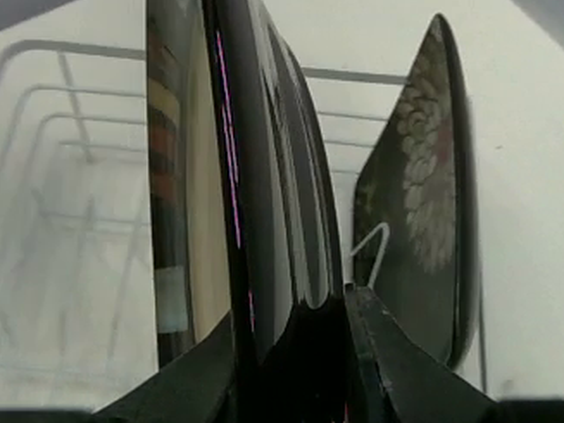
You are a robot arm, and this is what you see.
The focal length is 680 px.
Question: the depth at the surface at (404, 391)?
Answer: 86 millimetres

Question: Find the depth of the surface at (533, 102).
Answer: 573 millimetres

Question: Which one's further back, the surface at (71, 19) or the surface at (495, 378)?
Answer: The surface at (71, 19)

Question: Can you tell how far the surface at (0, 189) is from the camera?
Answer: 513 millimetres

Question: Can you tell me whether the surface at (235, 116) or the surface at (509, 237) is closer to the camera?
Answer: The surface at (235, 116)

